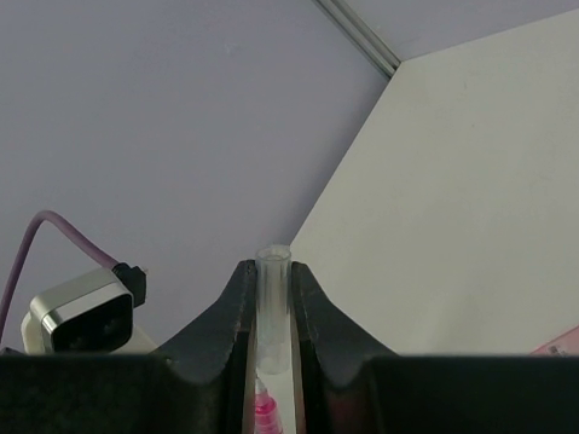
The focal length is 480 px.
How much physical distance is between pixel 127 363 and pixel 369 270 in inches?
23.93

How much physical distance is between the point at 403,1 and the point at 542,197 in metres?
0.442

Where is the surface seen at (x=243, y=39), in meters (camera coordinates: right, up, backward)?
(-0.077, 0.296, -0.783)

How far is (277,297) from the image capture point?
14.5 centimetres

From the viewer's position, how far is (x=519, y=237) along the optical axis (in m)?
0.483

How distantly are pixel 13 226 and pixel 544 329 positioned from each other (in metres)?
0.649

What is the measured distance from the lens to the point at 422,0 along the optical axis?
74.8 centimetres

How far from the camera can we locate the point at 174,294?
0.762 meters

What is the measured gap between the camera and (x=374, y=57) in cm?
90.0

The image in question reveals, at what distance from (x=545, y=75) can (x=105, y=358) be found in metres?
0.676

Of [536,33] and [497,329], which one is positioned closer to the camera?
[497,329]

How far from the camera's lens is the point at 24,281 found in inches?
25.78

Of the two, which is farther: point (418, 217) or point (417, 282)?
point (418, 217)

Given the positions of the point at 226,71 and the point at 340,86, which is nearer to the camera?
the point at 226,71

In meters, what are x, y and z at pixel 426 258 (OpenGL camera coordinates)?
(0.161, -0.049, -0.563)

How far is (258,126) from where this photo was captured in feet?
2.654

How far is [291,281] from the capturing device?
0.127 m

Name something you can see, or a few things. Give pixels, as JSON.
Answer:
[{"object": "clear translucent pen cap", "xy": [273, 299]}]
